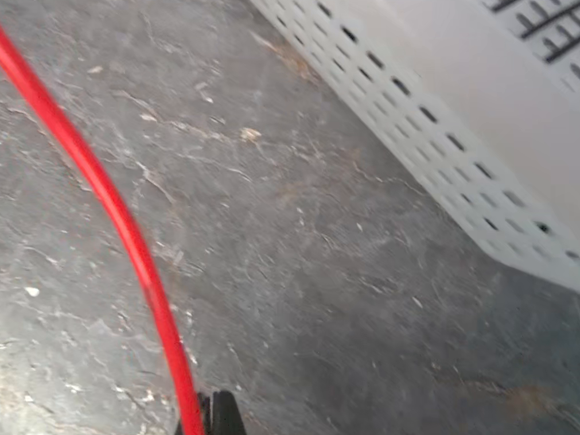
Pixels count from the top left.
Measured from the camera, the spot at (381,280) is 7.0 inches away.
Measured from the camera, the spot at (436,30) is 3.0 inches away.
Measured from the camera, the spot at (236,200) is 6.6 inches away.
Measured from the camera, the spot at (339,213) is 7.0 inches away.
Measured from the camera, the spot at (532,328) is 7.4 inches away.
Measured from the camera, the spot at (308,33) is 6.4 inches away.
